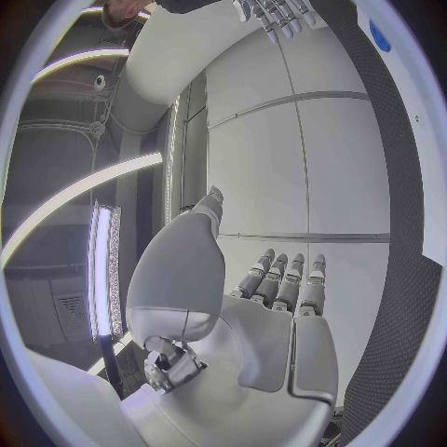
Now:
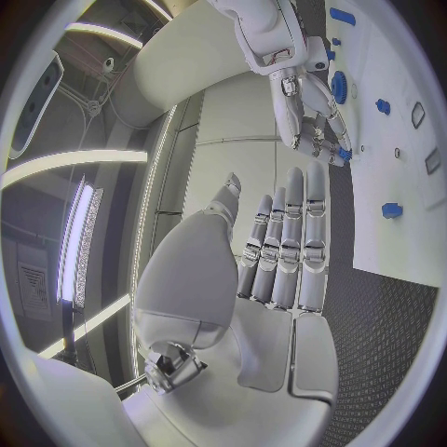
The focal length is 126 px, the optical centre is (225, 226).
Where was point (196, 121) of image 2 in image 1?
[203, 105]
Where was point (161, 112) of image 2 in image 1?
[166, 107]
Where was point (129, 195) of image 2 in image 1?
[152, 199]
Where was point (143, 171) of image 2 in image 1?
[161, 172]
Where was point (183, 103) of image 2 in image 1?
[186, 91]
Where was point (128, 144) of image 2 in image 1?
[141, 150]
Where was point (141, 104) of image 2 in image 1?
[142, 108]
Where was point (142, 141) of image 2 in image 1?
[153, 142]
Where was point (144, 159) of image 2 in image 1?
[159, 160]
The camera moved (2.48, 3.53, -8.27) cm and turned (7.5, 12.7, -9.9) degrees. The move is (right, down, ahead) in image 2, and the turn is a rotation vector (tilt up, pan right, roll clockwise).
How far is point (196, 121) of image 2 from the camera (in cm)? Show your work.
Same point in image 1: (203, 105)
Lens distortion: too large to triangulate
Depth by eye ≈ 156.3 cm
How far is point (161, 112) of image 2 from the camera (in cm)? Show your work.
Same point in image 1: (166, 107)
Lens distortion: too large to triangulate
Depth by eye ≈ 132.8 cm
